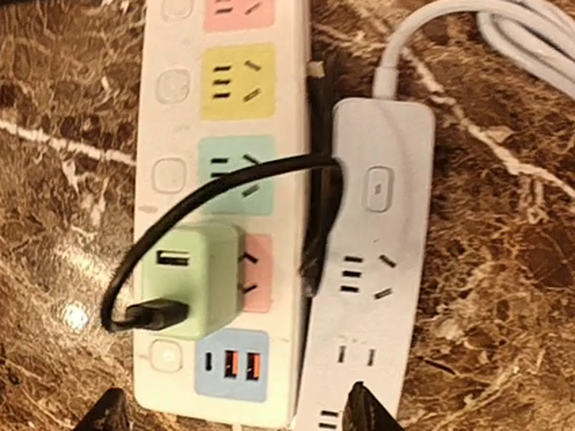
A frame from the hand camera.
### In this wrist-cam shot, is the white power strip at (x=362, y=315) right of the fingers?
yes

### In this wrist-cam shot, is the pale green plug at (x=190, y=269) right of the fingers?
no

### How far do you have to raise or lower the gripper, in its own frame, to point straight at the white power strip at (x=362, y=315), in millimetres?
down: 44 mm

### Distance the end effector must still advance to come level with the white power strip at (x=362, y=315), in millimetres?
roughly 77 mm

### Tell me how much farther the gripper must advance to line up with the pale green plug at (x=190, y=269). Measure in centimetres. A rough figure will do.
roughly 6 cm

